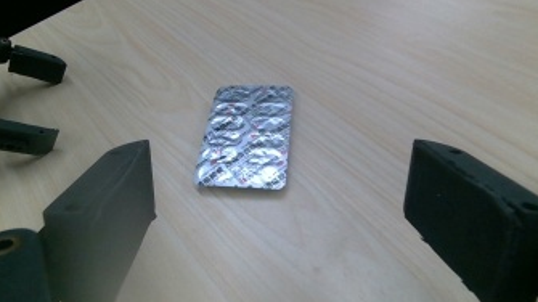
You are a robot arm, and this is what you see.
The silver foil blister pack at pixel (244, 142) lies at roughly 9 in from the camera.
The silver foil blister pack at pixel (244, 142) measures 2 in across.
